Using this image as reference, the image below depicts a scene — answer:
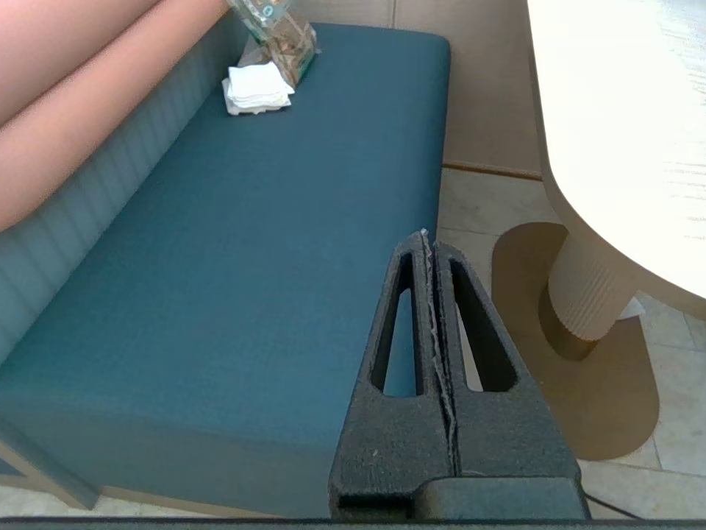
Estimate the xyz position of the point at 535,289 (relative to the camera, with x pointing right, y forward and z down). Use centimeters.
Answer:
(52.7, 135.3, 7.1)

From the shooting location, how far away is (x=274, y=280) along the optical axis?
74.4 cm

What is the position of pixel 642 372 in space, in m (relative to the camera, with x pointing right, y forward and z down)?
(0.739, 1.170, 0.273)

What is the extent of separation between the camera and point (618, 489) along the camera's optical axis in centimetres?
99.8

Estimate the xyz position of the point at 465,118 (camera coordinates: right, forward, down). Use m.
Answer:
(0.403, 1.694, -0.519)

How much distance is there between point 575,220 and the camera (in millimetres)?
385

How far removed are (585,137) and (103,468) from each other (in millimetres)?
831

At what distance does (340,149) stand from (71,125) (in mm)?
491

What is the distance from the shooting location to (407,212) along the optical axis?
2.812 ft

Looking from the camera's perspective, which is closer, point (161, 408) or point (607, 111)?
point (607, 111)

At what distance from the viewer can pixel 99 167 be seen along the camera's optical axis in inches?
32.00

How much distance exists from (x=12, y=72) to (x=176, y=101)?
0.467m

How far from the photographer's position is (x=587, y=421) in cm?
108.0

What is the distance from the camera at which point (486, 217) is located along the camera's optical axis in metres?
1.623

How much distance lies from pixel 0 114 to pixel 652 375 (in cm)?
138.1

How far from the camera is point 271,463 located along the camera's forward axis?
626 mm

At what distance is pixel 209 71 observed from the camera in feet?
3.659

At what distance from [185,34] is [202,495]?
0.772 meters

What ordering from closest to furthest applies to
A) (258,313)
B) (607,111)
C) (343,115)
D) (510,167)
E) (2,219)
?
(607,111)
(2,219)
(258,313)
(343,115)
(510,167)

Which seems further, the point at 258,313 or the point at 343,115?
the point at 343,115

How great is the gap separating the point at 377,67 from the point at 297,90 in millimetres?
237

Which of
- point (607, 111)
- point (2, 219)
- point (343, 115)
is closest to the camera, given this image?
point (607, 111)
